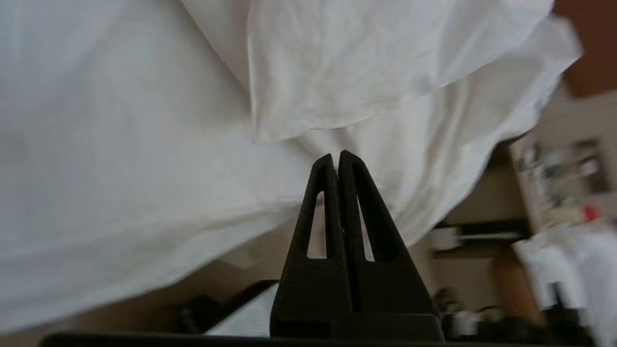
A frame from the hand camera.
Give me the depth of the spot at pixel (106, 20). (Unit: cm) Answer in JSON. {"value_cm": 20.6}
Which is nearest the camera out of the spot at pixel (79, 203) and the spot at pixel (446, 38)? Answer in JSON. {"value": "spot at pixel (79, 203)"}
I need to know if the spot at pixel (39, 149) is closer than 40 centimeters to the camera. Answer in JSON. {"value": true}
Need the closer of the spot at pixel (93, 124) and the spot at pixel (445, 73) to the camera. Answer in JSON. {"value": "spot at pixel (93, 124)"}
